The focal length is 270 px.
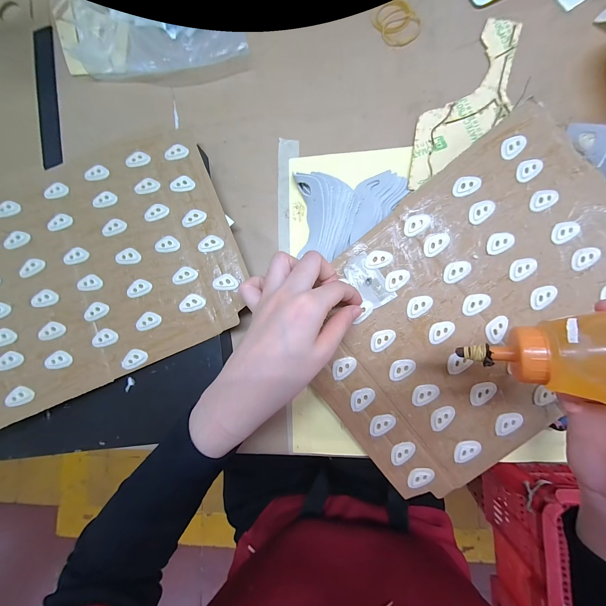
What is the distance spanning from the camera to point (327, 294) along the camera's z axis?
7.72 inches

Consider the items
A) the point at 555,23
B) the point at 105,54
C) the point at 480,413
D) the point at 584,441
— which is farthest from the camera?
the point at 105,54

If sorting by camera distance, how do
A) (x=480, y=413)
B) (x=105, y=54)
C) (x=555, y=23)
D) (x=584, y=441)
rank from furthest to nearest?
(x=105, y=54), (x=555, y=23), (x=480, y=413), (x=584, y=441)

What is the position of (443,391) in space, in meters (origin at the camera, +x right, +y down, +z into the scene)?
(0.130, 0.081, 0.247)

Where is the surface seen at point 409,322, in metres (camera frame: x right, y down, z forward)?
(0.099, 0.018, 0.249)

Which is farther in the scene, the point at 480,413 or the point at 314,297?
the point at 480,413

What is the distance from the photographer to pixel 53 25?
13.18 inches

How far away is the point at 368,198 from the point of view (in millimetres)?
272

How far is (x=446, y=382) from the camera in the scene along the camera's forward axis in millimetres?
246

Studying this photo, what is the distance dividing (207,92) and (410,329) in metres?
0.35

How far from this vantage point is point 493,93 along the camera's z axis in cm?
27.7

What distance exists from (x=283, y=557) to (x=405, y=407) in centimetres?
19.8

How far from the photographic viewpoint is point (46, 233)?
0.28m

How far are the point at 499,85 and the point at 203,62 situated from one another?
1.041 feet

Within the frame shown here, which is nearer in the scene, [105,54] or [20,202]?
[20,202]

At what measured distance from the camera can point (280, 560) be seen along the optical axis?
0.877 ft

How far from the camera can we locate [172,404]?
264 millimetres

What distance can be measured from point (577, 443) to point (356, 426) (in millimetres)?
157

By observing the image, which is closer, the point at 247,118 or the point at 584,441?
the point at 584,441

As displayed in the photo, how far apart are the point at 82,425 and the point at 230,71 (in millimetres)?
420

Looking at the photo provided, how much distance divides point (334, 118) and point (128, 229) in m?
0.25

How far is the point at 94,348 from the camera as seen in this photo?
26.3cm

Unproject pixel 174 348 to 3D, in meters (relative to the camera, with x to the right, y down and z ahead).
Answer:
(-0.127, 0.046, 0.266)
